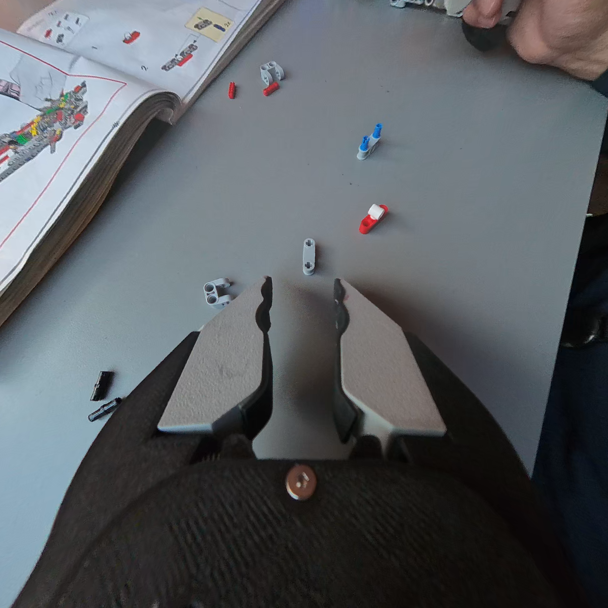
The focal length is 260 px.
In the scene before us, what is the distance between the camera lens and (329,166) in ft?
0.644

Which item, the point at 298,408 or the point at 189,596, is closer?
the point at 189,596

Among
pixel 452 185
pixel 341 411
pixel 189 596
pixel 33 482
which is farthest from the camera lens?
pixel 452 185

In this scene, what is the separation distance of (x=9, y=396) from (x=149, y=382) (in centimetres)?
14.5

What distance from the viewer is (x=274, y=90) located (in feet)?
0.721

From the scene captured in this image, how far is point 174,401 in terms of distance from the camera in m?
0.069

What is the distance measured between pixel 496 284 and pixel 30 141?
342 millimetres

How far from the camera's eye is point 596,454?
0.164 metres

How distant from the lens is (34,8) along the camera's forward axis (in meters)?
0.256

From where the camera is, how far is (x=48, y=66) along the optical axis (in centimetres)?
20.7

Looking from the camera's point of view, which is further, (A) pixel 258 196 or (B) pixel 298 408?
(A) pixel 258 196

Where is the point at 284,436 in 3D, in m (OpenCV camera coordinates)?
(-0.011, 0.072, 0.139)

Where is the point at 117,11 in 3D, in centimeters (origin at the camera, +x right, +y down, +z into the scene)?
(-17.6, -27.6, 24.0)

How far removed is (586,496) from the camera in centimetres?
16.7

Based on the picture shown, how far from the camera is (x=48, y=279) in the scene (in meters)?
0.167

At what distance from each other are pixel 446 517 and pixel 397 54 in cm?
33.4

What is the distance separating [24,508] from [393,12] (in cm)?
47.3

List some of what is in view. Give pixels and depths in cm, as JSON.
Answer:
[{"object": "table", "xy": [427, 296], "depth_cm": 16.4}]
